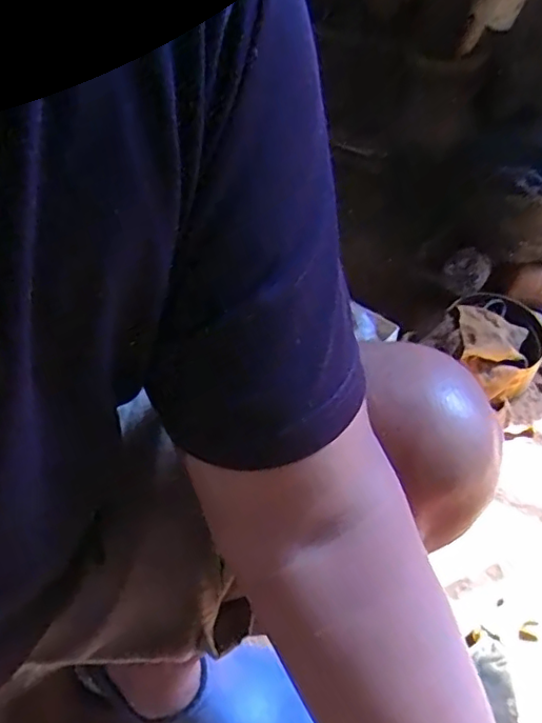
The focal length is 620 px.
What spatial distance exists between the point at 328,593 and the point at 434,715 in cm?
7.3

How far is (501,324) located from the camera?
879mm

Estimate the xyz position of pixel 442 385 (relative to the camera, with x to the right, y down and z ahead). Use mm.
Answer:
(95, 13, 336)

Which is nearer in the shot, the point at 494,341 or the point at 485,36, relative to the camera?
the point at 494,341

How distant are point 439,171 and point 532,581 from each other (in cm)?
61.0

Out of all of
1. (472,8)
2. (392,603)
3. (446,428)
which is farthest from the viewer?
(472,8)

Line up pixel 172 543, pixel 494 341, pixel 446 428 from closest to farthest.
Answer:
pixel 446 428
pixel 172 543
pixel 494 341

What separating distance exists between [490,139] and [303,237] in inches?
31.50

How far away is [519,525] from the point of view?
0.790 meters

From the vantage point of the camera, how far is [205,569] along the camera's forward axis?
0.362 m

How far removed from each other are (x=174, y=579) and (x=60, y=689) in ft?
1.300

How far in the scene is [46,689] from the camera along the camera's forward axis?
0.658 metres

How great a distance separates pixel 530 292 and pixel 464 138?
0.876ft

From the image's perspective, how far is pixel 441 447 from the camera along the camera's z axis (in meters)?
0.325

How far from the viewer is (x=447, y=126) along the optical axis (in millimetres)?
957

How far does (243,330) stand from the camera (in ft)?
0.780

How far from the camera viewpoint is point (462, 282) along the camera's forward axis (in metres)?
0.904

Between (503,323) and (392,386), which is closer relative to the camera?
(392,386)

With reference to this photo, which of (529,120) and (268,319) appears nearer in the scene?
(268,319)

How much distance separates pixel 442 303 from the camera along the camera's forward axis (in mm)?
949

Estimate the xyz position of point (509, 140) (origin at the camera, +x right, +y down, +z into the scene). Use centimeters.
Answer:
(35.1, -32.4, 89.6)

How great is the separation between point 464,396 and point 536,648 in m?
0.496

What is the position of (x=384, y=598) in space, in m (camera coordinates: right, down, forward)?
(0.055, 0.115, 0.295)
